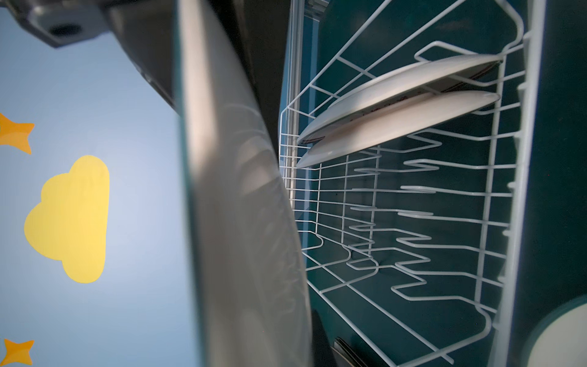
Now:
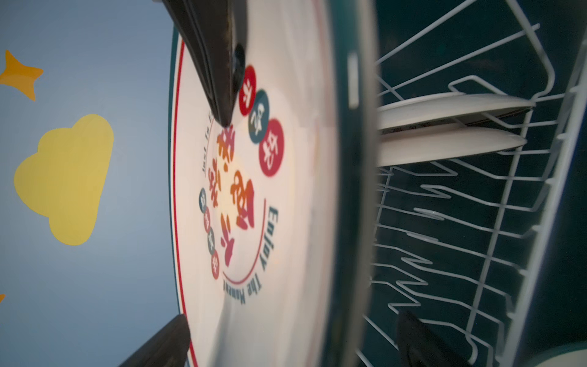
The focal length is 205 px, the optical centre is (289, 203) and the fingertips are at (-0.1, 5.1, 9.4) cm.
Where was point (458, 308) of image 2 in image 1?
[465, 280]
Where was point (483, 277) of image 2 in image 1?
[483, 244]
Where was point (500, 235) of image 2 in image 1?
[492, 197]
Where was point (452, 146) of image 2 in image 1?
[426, 116]
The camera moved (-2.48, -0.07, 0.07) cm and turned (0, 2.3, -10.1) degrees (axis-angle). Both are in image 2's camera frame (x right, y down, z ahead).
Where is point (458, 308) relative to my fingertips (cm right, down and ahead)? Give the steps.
In image 1: (465, 280)
Lens distortion: small
With the camera's turn undone = (465, 280) rotated by (0, -2.3, 10.1) degrees = (436, 306)
Parallax in x = 436 - 458 = -22 px
Pixels from centre = 436 - 289 = 147 px
Depth = (focal length * move right - pixels from centre * move ahead) / parallax = (205 * (-2.48) - 147 * 0.07) / (-22) = (-508.4 - 10.29) / (-22) = -518.69 / (-22) = 23.6 cm
Right of the camera ~ 19.6 cm
Down from the camera ~ 11.1 cm
From the fingertips = (right, down, depth) - fingertips = (19.6, 11.1, 23.6) - (-0.1, 5.1, 9.4) = (19.7, 6.0, 14.2) cm
Between the fingers? no
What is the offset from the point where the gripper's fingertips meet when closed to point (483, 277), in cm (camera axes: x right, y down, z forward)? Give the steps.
In image 1: (483, 244)
Lens distortion: small
With the camera's turn undone = (483, 244) rotated by (0, -2.3, 10.1) degrees = (458, 274)
Parallax in x = 458 - 483 = -25 px
Pixels from centre = 458 - 289 = 169 px
Depth = (focal length * move right - pixels from centre * move ahead) / parallax = (205 * (-2.48) - 169 * 0.07) / (-25) = (-508.4 - 11.83) / (-25) = -520.23 / (-25) = 20.8 cm
Right of the camera ~ 19.8 cm
Down from the camera ~ 6.9 cm
From the fingertips = (right, down, depth) - fingertips = (19.8, 6.9, 20.8) - (-0.1, 5.1, 9.4) = (19.9, 1.8, 11.4) cm
Between the fingers? no
